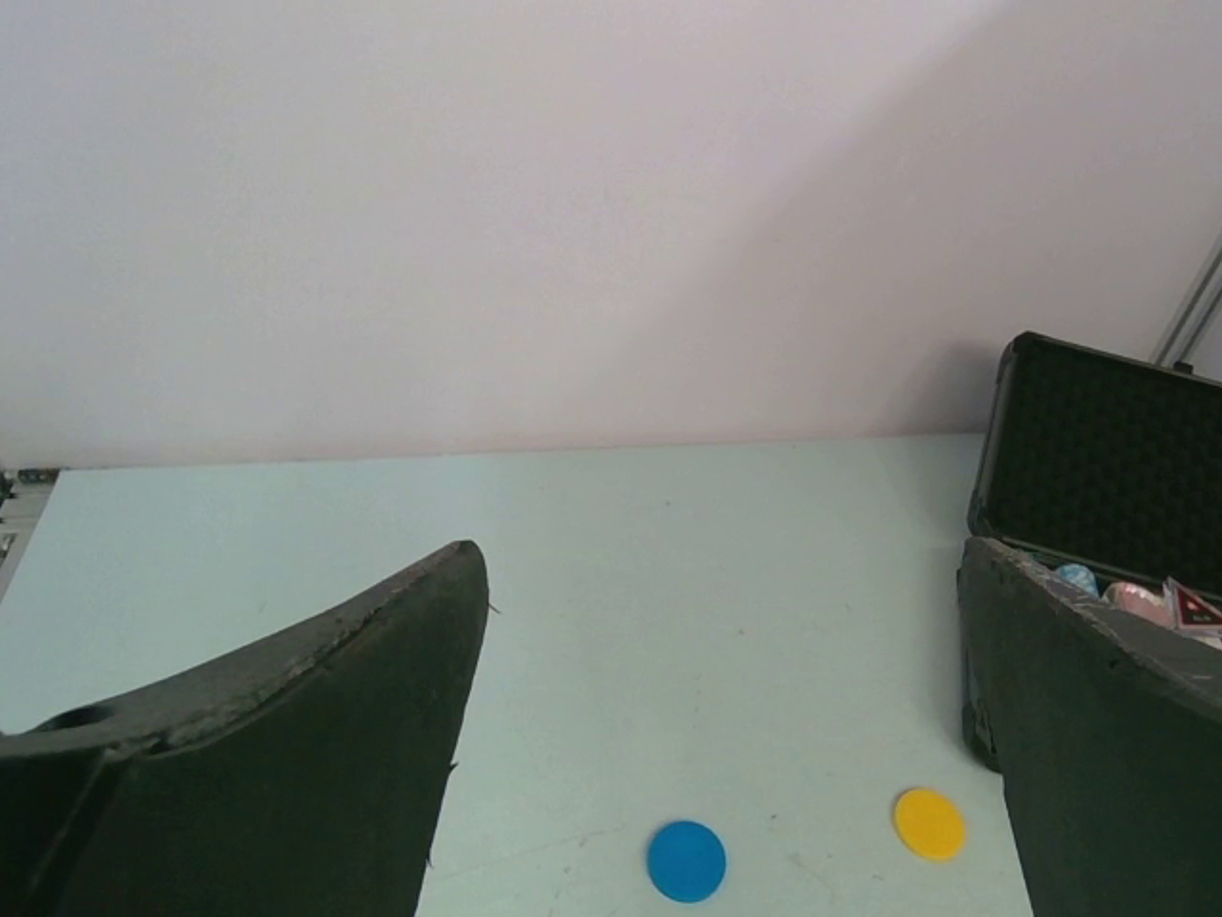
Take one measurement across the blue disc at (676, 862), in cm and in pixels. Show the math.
Real span ≈ 5.0 cm
Edge pixels: (648, 862), (726, 862)
Span in the image = 726 - 648 = 78 px
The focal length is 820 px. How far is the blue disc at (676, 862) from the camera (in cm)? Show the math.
Depth = focal length · real span / span in the image = 820 · 5.0 / 78 = 52.6 cm
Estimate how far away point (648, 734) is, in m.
0.584
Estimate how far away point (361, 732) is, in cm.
9.8
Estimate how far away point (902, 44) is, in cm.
65.4
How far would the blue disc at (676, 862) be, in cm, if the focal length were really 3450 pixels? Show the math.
Depth = focal length · real span / span in the image = 3450 · 5.0 / 78 = 221.2 cm
